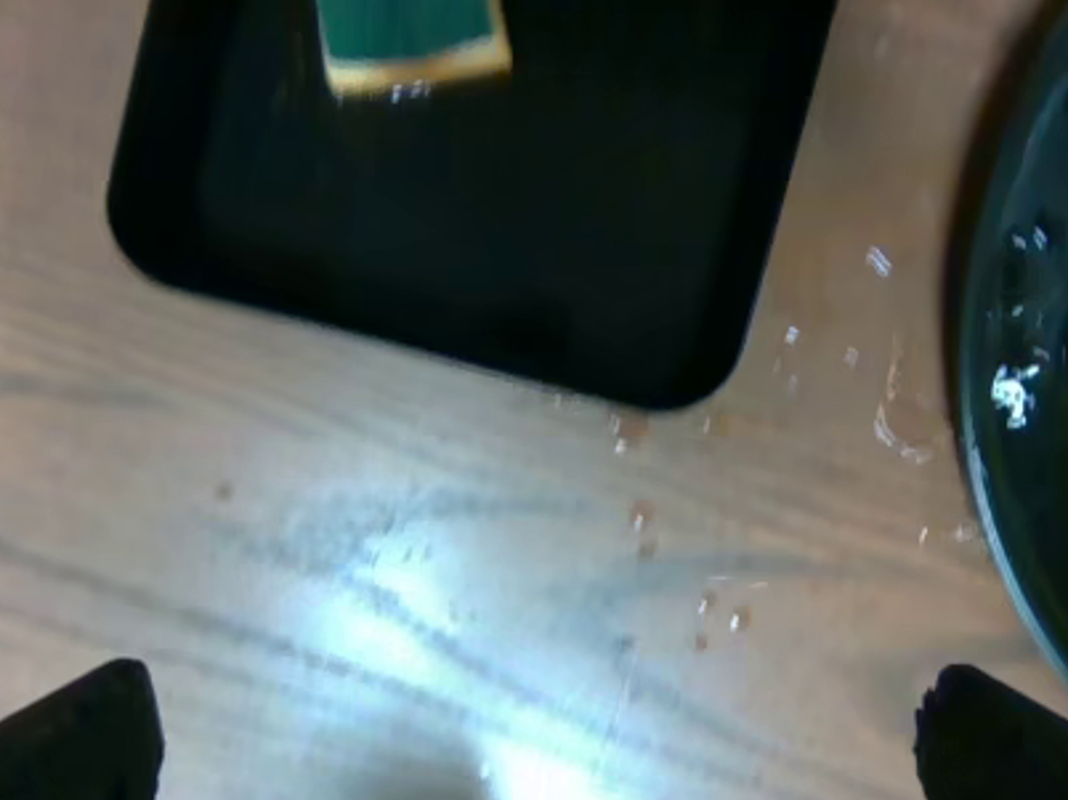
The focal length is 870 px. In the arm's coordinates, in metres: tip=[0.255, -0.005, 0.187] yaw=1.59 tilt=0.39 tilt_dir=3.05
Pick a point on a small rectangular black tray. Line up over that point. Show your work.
Small rectangular black tray: at (482, 219)
Going straight down, the gripper lands at: (509, 467)
Gap right in the image ≈ -0.010 m
Gap up in the image ≈ 0.083 m
Image right, in the arm's axes = (cos(yaw), sin(yaw)) = (cos(1.59), sin(1.59)) = (-0.019, 1.000)
Image up, in the arm's axes = (-sin(yaw), cos(yaw)) = (-1.000, -0.019)
Move = gap right × image right + gap up × image up = -0.010 × (-0.019, 1.000) + 0.083 × (-1.000, -0.019) = (-0.083, -0.012) m
New position = tip + move = (0.255, -0.005) + (-0.083, -0.012) = (0.172, -0.017) m
Length of the move = √((-0.083)² + (-0.012)²) = 0.084 m
Lined up already (within 0.02 m)? 0.084 ≥ 0.02, so no
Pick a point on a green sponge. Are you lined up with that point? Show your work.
Green sponge: at (402, 1)
Going straight down, the gripper lands at: (509, 467)
Gap right in the image ≈ -0.033 m
Gap up in the image ≈ 0.144 m
Image right, in the arm's axes = (cos(yaw), sin(yaw)) = (cos(1.59), sin(1.59)) = (-0.019, 1.000)
Image up, in the arm's axes = (-sin(yaw), cos(yaw)) = (-1.000, -0.019)
Move = gap right × image right + gap up × image up = -0.033 × (-0.019, 1.000) + 0.144 × (-1.000, -0.019) = (-0.143, -0.036) m
New position = tip + move = (0.255, -0.005) + (-0.143, -0.036) = (0.112, -0.041) m
Length of the move = √((-0.143)² + (-0.036)²) = 0.147 m
Lined up (within 0.02 m)? 0.147 ≥ 0.02, so no
